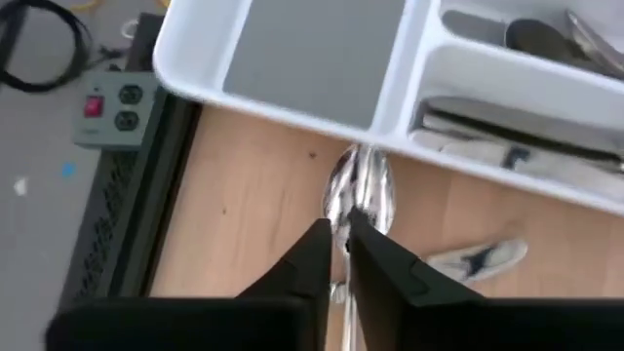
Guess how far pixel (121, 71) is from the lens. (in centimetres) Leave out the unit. 46.4
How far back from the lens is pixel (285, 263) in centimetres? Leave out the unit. 7.1
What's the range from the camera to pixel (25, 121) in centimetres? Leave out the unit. 113.8
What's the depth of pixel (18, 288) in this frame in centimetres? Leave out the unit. 106.4
